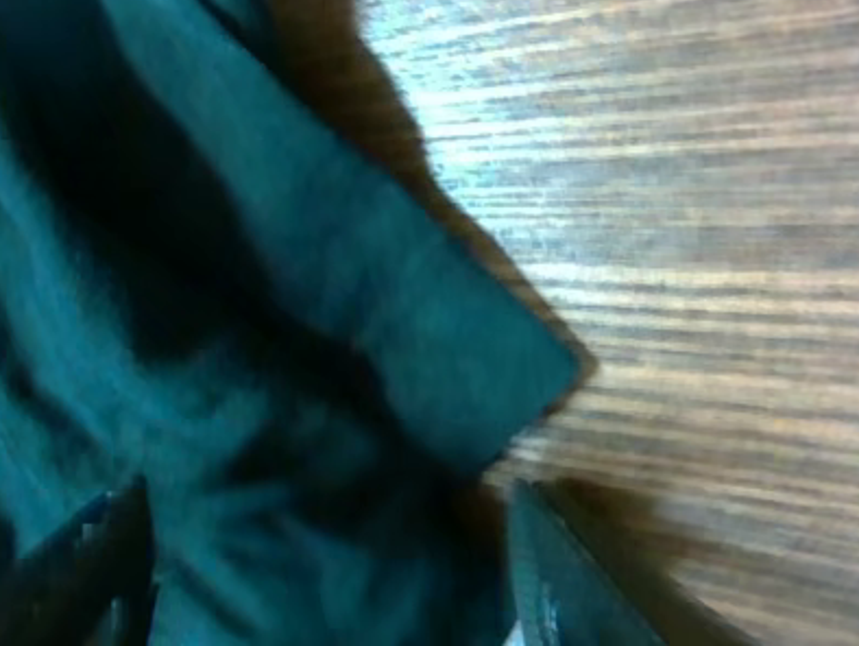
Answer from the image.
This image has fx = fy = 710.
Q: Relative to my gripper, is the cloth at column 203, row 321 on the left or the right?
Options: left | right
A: left
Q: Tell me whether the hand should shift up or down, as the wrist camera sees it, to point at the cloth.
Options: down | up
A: up
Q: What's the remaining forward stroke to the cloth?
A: 0.5 inches
